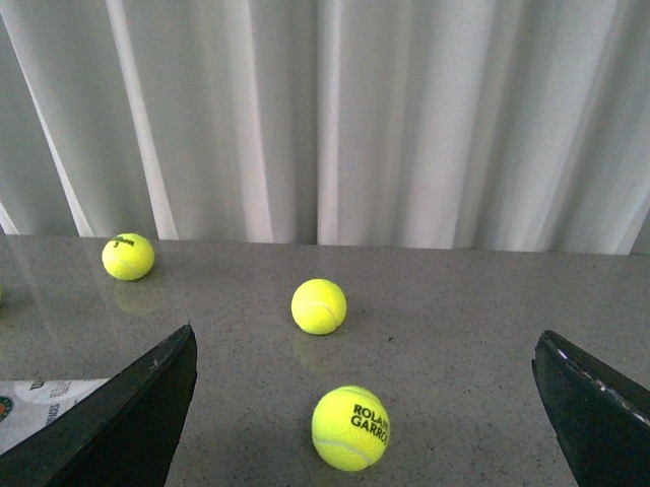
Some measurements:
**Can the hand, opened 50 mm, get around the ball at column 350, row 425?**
No.

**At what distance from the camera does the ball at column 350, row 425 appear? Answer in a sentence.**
The estimated depth of the ball at column 350, row 425 from the camera is 329 mm.

